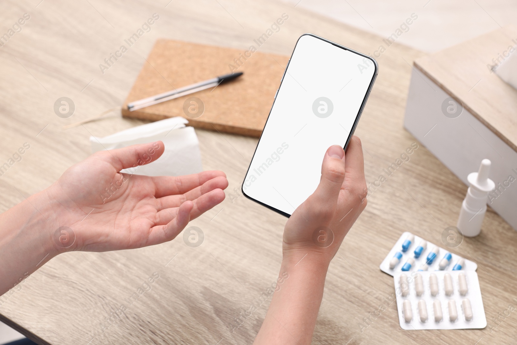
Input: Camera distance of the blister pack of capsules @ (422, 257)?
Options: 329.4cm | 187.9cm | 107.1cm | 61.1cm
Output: 61.1cm
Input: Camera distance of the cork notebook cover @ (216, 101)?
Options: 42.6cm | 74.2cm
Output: 74.2cm
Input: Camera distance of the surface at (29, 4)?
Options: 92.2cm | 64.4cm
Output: 92.2cm
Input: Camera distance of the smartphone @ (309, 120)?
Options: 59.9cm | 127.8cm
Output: 59.9cm
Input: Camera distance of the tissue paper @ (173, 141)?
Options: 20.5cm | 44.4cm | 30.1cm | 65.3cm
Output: 65.3cm
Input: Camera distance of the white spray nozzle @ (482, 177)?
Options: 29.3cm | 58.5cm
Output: 58.5cm
